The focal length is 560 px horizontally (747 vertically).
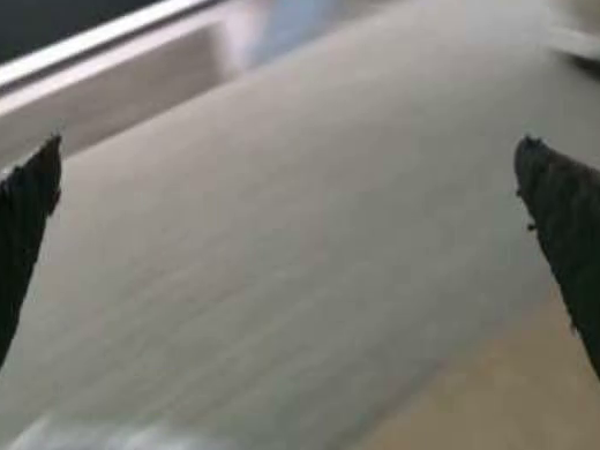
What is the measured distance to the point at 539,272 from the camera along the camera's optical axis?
909mm

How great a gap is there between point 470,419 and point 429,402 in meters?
0.055

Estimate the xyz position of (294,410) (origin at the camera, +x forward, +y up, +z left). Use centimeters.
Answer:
(79.5, -19.0, 1.0)

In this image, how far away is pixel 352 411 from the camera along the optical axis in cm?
76.9

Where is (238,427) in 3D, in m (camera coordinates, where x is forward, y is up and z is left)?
(0.797, -0.210, 0.088)

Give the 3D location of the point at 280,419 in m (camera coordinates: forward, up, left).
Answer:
(0.790, -0.198, 0.029)

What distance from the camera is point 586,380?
0.715 metres

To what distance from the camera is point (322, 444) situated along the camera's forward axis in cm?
73.3

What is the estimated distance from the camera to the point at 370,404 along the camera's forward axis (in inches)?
30.31

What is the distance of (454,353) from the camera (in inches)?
31.89

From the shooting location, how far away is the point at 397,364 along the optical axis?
82.1 cm

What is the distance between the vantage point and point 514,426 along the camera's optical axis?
684 mm

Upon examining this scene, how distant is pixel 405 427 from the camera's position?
719mm

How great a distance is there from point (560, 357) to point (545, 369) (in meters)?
0.028
